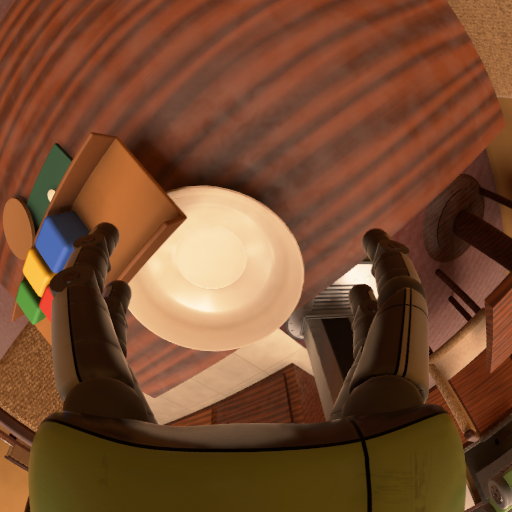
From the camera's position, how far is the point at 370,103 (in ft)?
0.96

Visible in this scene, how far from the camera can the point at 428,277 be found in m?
1.40

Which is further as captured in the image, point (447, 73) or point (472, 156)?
point (472, 156)

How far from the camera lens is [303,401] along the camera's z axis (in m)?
1.38

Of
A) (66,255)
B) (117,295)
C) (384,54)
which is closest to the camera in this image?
(117,295)

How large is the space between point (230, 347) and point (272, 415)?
132.0 centimetres

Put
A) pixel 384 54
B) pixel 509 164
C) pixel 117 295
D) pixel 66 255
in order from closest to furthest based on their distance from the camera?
1. pixel 117 295
2. pixel 66 255
3. pixel 384 54
4. pixel 509 164

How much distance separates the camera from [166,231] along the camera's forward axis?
0.20 meters

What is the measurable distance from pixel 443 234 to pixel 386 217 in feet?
3.97

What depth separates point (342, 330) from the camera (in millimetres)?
1044

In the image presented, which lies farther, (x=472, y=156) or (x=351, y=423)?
(x=472, y=156)

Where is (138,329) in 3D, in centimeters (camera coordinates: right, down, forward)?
(-23.9, 15.0, 46.1)

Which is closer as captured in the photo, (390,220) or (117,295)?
(117,295)

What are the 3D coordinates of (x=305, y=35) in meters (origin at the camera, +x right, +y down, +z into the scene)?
(0.067, -0.298, 0.245)

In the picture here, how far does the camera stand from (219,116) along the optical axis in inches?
11.70

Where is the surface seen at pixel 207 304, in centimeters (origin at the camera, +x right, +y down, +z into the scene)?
(-8.2, 8.2, 41.5)

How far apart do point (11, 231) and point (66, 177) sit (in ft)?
1.04

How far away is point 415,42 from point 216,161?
37.9cm

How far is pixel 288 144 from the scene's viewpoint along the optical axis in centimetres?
32.0

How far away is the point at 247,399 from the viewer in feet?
5.31

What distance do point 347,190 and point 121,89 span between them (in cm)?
36.4

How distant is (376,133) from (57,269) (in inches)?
17.63

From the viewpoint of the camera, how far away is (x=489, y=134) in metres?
0.30
